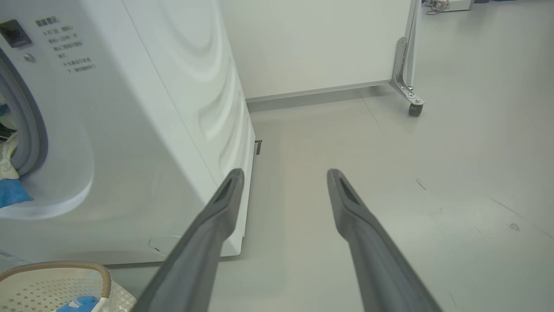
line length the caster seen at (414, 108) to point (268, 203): 615 millimetres.
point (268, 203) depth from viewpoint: 579 millimetres.
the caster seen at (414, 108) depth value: 731 millimetres.
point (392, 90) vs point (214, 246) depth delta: 863 millimetres.
